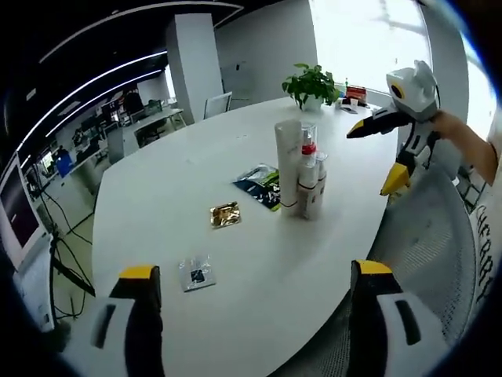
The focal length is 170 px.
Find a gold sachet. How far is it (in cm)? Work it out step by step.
Position in the image: (225, 214)
Edges: (210, 219), (239, 211)
Span in pixels = √((239 - 210)² + (219 - 211)²) = 30 px
True span ≈ 6.5 cm
Distance = focal length · true span / span in pixels = 170 · 6.5 / 30 = 36.8 cm
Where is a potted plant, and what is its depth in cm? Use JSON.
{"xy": [312, 85], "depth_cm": 82.5}
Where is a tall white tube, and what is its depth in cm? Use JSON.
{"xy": [288, 164], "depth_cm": 24.6}
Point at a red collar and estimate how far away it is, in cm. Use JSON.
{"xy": [310, 148], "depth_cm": 27.0}
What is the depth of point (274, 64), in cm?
227.0
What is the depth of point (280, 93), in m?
2.562
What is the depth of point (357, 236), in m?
0.257
